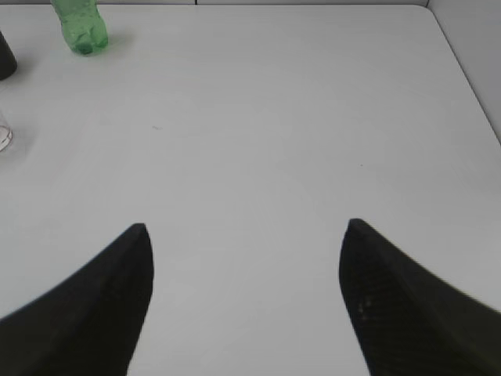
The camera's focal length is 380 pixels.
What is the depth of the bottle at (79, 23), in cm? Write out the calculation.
True size ≈ 5.2 cm
Edge pixels: (62, 30), (99, 16)
Apparent size = √((99 − 62)² + (30 − 16)²) = 40 px
Depth = focal length × true size / apparent size = 380 × 5.2 / 40 = 49.4 cm
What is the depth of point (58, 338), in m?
0.064
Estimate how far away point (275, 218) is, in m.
0.390
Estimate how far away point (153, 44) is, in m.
0.566
